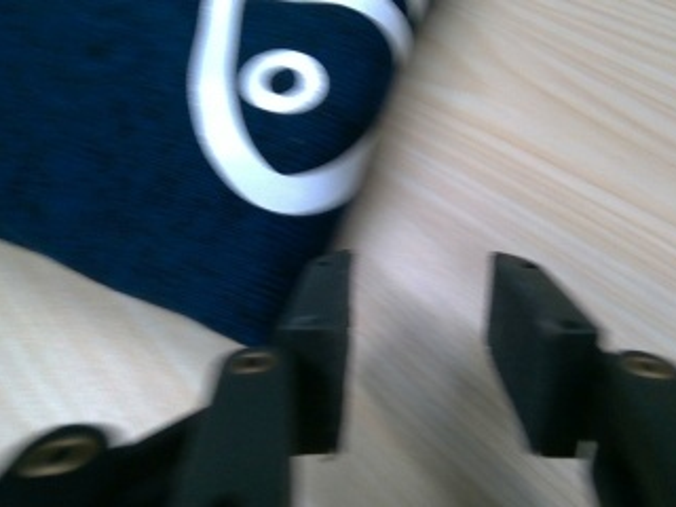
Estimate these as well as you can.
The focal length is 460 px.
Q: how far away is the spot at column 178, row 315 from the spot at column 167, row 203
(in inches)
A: Approximately 1.4 inches.
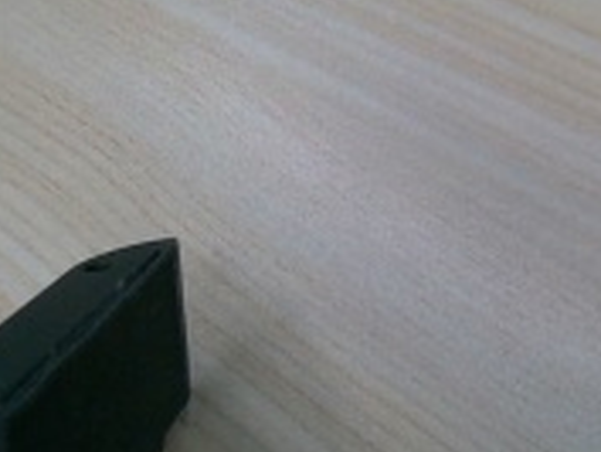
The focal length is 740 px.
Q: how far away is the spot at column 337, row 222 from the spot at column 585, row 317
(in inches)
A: Approximately 1.6 inches.
